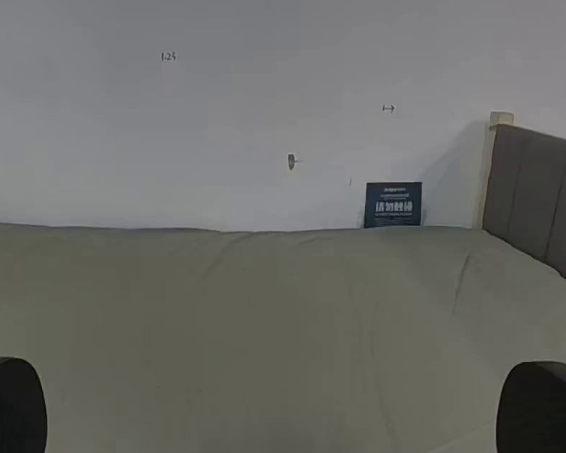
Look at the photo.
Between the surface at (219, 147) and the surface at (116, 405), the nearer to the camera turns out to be the surface at (116, 405).
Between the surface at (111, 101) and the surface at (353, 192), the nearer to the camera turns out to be the surface at (111, 101).
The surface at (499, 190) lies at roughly 40.8 inches from the camera.
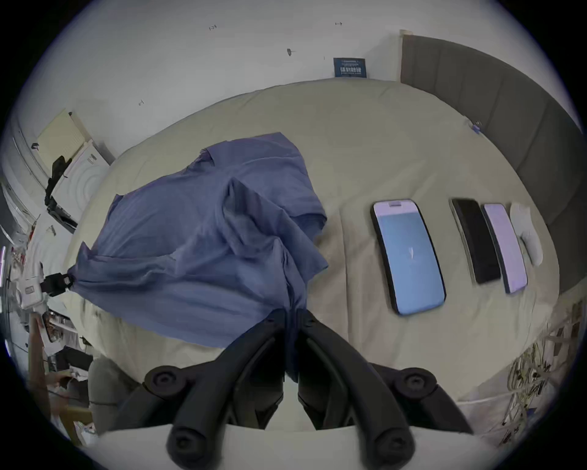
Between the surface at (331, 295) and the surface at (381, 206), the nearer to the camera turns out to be the surface at (331, 295).
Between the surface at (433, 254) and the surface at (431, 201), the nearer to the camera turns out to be the surface at (433, 254).
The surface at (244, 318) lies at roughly 5.8 inches from the camera.
